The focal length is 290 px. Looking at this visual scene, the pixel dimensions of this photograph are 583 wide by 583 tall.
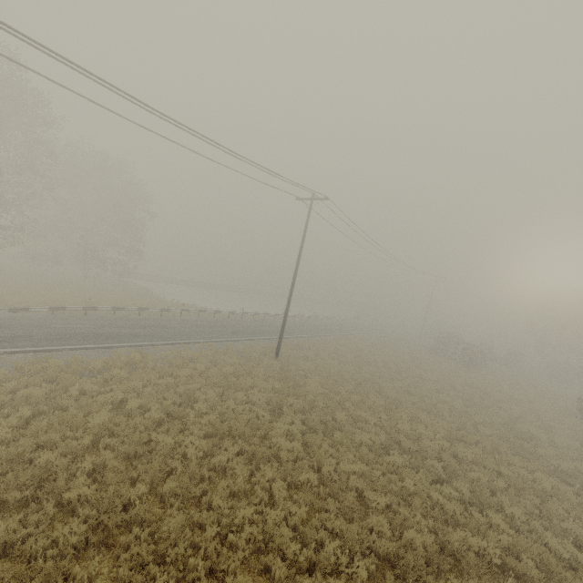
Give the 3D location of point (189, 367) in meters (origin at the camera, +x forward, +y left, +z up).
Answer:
(16.02, 5.58, -4.18)

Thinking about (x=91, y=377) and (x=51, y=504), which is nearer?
(x=51, y=504)

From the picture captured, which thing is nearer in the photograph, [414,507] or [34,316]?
[414,507]

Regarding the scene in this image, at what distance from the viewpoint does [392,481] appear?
9453 mm

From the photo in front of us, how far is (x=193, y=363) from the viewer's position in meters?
17.4

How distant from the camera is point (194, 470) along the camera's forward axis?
327 inches

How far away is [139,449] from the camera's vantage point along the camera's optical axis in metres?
8.48

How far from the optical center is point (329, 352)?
2683 cm

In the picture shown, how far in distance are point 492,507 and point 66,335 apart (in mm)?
21033

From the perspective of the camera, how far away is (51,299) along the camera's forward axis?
2406cm

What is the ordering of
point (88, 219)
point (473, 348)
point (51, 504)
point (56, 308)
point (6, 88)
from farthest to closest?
point (88, 219) > point (473, 348) > point (6, 88) > point (56, 308) > point (51, 504)

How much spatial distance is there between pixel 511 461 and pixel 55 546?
649 inches

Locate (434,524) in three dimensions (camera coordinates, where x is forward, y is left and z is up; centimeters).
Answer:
(852, -419, -680)

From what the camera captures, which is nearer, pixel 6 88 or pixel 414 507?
pixel 414 507

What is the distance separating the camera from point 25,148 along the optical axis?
2380 centimetres

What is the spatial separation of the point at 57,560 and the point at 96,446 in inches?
162

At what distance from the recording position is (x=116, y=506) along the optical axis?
676 cm

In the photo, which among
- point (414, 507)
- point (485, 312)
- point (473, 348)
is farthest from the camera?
point (485, 312)

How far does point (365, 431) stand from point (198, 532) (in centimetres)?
845
